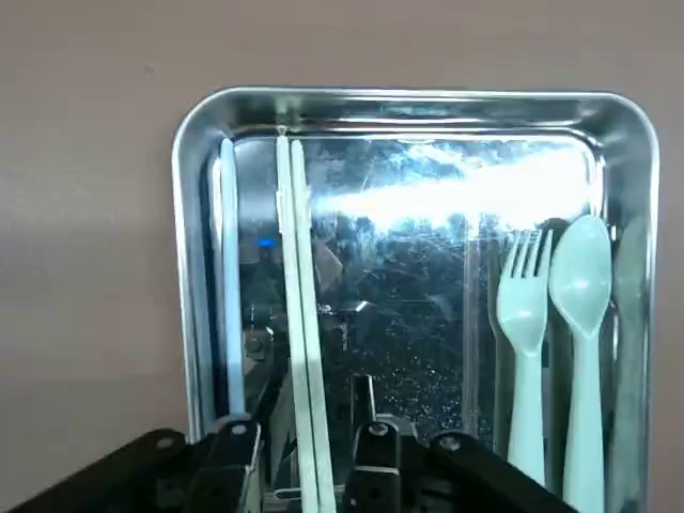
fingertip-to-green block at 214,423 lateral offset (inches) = no green block in view
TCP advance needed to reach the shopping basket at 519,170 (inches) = not in this picture
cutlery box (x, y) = 416,112
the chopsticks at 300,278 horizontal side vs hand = left
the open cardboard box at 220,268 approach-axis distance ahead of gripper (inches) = not visible
